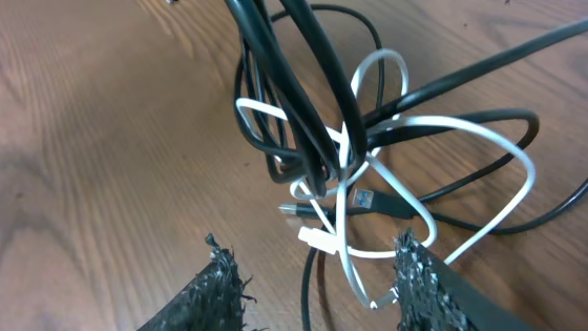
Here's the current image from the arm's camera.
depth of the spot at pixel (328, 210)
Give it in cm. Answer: 24.9
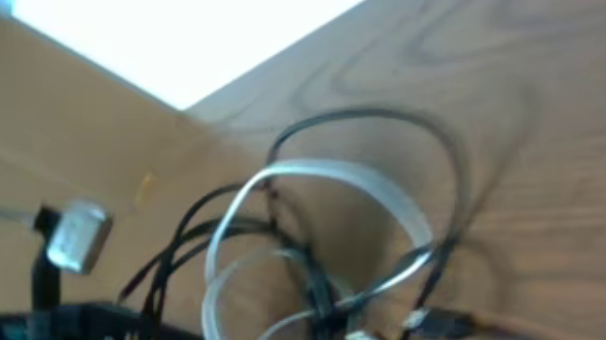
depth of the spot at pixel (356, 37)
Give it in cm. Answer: 64.3
